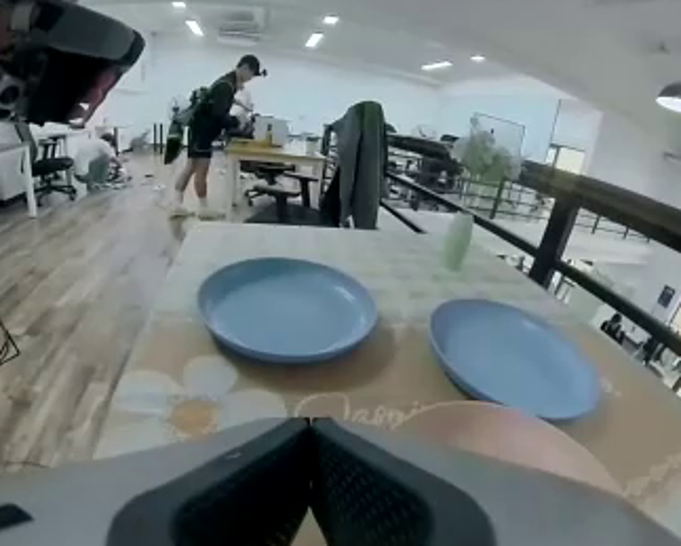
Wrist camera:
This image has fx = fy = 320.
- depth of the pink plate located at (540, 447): 0.27 meters
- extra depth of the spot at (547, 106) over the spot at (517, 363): 4.17 meters
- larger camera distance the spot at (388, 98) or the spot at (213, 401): The spot at (388, 98)
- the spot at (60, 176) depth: 3.07 meters
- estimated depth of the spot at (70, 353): 1.15 meters
